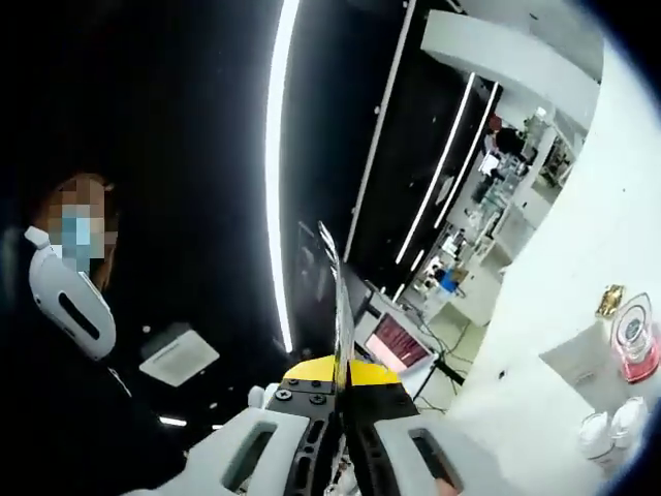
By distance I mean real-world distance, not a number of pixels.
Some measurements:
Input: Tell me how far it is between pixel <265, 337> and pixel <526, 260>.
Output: Approximately 387.7 centimetres.
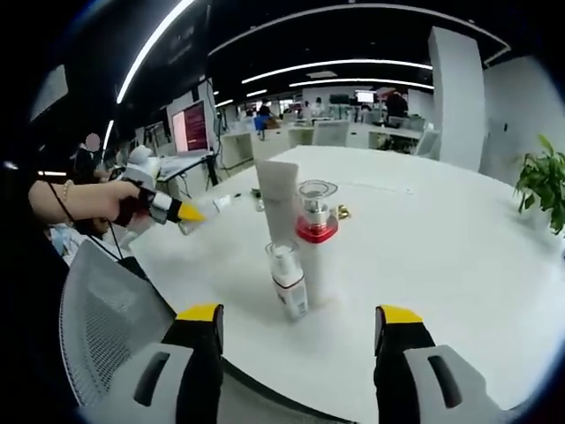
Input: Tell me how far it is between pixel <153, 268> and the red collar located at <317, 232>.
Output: Approximately 39.6 centimetres.
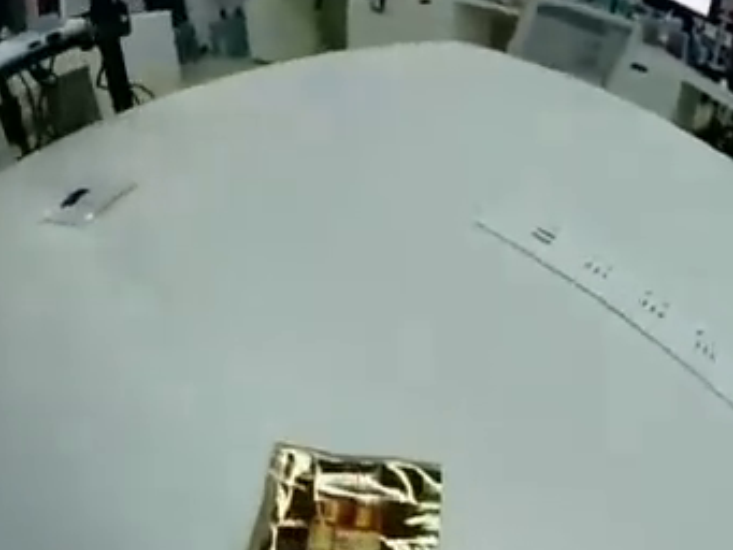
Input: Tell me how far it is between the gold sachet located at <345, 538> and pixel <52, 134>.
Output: Approximately 193.7 centimetres.
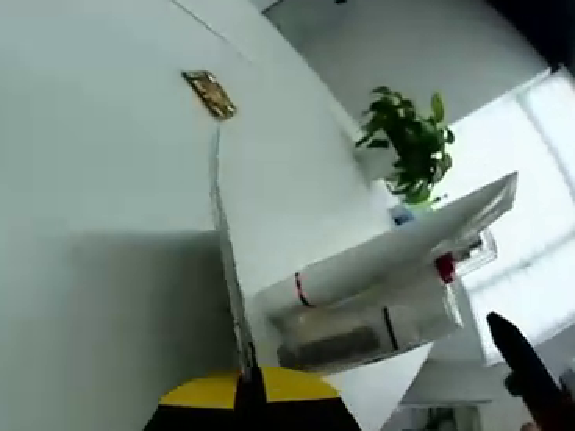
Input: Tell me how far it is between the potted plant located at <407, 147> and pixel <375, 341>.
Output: Approximately 87.4 centimetres.
